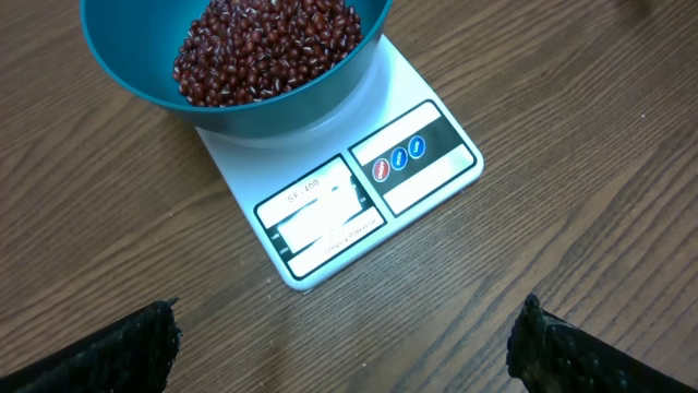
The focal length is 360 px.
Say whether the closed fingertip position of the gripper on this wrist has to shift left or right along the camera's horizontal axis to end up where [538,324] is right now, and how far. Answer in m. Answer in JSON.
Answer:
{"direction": "right", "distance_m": 0.047}

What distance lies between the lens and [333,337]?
220 mm

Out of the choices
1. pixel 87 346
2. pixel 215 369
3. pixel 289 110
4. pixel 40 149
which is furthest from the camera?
pixel 40 149

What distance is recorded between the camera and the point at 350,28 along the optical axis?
0.23 m

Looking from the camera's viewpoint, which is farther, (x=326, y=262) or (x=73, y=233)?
(x=73, y=233)

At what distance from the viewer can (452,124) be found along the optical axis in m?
0.24

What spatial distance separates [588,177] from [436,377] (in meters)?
0.17

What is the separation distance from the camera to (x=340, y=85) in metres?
0.18

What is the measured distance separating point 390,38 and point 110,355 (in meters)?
0.28

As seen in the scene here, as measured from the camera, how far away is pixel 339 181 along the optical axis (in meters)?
0.23

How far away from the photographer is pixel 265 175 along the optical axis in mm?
234

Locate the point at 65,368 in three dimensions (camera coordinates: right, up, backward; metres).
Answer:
(-0.050, -0.030, -0.061)

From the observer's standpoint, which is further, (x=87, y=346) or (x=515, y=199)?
(x=515, y=199)

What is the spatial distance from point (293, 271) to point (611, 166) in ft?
0.74

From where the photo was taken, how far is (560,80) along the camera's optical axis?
0.872ft

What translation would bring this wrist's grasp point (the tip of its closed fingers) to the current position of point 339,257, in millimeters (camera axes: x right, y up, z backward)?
(-6, -3, -125)

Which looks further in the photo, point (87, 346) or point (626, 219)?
point (626, 219)

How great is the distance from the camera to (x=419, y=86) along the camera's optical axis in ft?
0.81

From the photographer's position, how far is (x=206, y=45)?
234 millimetres

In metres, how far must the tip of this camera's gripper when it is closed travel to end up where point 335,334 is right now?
0.14

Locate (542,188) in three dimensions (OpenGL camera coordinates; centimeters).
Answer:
(13.1, 0.7, -24.1)

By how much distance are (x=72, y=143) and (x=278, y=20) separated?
0.20 m

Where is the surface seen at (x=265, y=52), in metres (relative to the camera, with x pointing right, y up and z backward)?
(-0.052, 0.088, -0.215)

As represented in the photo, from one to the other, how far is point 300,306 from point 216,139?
12.7 cm

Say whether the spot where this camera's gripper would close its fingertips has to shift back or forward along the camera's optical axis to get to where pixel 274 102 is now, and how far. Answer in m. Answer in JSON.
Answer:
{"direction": "forward", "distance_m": 0.064}

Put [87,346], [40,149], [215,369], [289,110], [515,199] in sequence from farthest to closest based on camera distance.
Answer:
1. [40,149]
2. [515,199]
3. [215,369]
4. [289,110]
5. [87,346]

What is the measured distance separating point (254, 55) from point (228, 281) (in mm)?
146
